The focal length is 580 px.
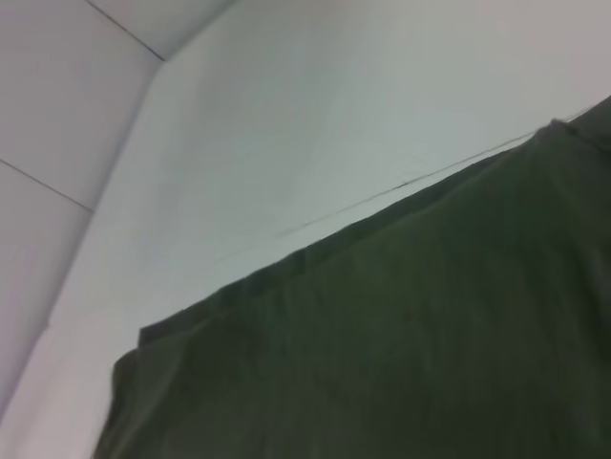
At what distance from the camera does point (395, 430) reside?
343 mm

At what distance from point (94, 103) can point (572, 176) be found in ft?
3.206

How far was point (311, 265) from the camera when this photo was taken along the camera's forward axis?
0.486m

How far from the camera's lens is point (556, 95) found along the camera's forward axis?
38.5 cm

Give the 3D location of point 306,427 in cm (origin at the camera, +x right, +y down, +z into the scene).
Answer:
(-0.3, 13.4, 39.7)

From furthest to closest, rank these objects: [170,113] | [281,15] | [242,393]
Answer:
1. [170,113]
2. [281,15]
3. [242,393]

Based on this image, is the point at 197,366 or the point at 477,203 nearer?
the point at 477,203

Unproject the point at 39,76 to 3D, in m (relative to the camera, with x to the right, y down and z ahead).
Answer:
(-0.482, -0.277, 1.039)

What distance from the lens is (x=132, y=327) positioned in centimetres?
68.9

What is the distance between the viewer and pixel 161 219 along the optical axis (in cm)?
79.7

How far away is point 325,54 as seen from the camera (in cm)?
67.8

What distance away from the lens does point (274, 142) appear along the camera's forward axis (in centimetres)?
65.7

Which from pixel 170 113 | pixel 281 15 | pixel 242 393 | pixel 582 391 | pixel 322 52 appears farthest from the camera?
pixel 170 113

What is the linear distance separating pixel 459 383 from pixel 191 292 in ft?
1.203

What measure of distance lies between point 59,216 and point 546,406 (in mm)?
926

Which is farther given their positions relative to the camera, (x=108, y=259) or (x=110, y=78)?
(x=110, y=78)

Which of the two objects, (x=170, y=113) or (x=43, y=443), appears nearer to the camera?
(x=43, y=443)

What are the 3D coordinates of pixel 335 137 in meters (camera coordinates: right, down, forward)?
(0.024, -0.093, 0.566)

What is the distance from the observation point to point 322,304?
450 millimetres

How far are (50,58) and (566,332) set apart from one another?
3.409 feet

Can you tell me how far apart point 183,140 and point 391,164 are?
0.500 metres

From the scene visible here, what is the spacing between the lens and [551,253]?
0.322 m

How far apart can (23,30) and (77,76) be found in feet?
0.380
